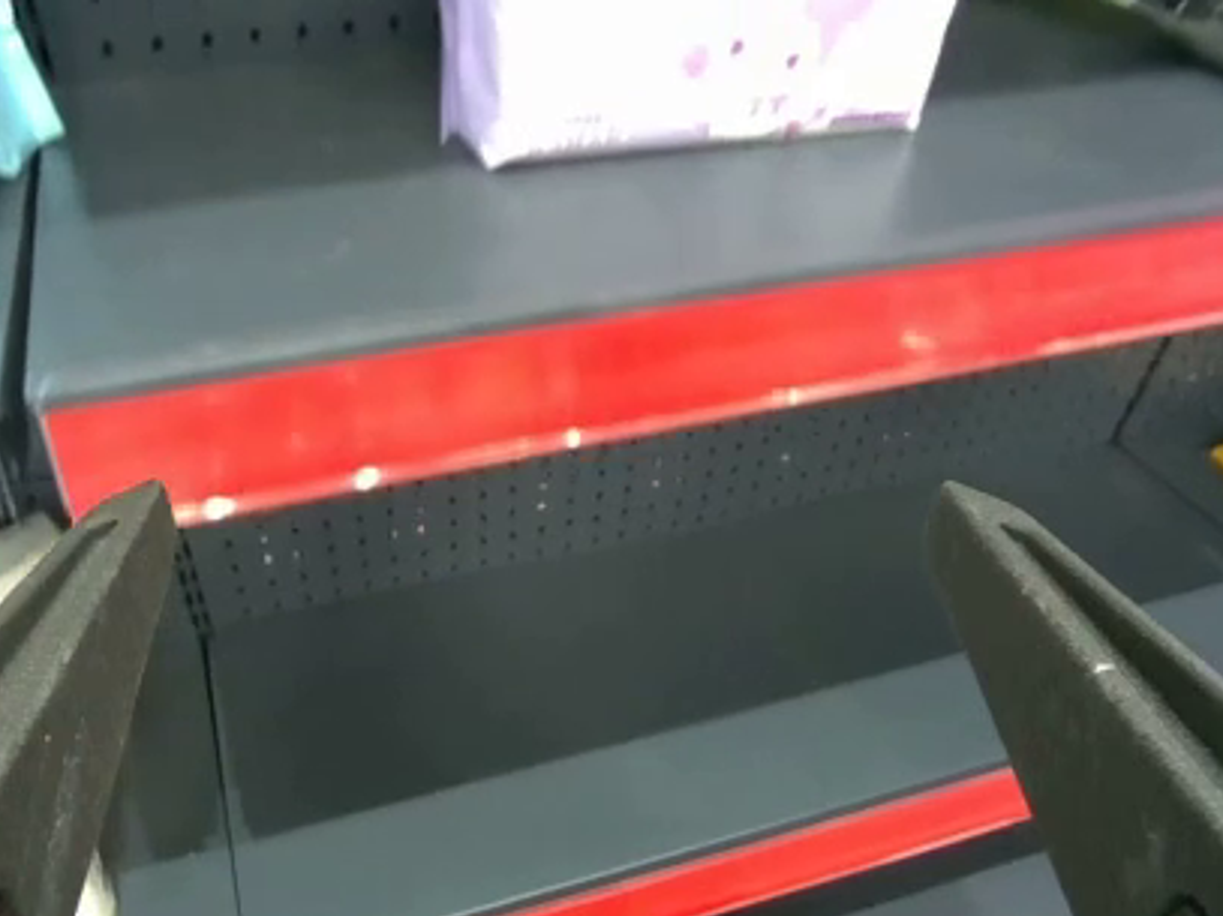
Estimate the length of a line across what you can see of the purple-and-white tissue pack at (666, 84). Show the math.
Real size: about 20.9 cm
Endpoints: (443, 84), (927, 84)
Size in the image = 927 - 443 = 484 px
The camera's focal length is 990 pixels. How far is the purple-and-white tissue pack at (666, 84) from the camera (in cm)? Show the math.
Depth = focal length * real size / size in the image = 990 * 20.9 / 484 = 42.8 cm
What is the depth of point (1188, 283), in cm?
37.7
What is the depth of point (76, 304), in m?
0.328
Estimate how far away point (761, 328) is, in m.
0.336
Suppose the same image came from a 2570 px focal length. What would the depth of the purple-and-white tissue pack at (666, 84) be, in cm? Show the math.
Depth = focal length * real size / size in the image = 2570 * 20.9 / 484 = 111.0 cm
